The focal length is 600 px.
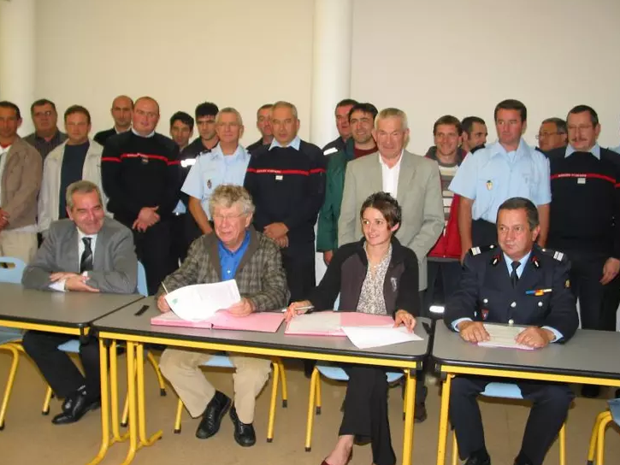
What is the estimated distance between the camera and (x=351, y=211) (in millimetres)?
3645

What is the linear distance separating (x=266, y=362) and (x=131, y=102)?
10.0 ft

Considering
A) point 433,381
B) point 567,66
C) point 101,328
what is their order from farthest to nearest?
1. point 567,66
2. point 433,381
3. point 101,328

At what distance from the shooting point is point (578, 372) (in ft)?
7.17

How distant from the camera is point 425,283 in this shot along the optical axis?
3601mm

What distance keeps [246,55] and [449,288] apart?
347 centimetres

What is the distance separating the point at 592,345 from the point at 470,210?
1.45 meters

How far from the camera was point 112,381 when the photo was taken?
287cm

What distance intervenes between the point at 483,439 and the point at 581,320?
1.63m

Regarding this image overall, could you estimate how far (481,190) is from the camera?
377 cm

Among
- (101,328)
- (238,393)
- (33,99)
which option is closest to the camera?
(101,328)

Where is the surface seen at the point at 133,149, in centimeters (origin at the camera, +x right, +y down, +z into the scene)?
(-131, -62, 444)

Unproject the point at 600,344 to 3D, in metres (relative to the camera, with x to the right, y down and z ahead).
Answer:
(1.23, 0.47, 2.53)

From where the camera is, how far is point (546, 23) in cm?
542

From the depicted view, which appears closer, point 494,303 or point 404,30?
point 494,303

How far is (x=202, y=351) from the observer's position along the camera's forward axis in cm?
315

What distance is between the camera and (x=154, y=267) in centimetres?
449

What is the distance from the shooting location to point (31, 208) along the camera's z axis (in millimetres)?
4594

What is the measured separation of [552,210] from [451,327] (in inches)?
64.7

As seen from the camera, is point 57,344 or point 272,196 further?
point 272,196

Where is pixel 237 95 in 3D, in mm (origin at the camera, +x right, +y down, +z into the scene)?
(-757, -1430, 6245)

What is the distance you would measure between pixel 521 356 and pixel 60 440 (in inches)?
93.2

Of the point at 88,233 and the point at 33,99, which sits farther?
the point at 33,99
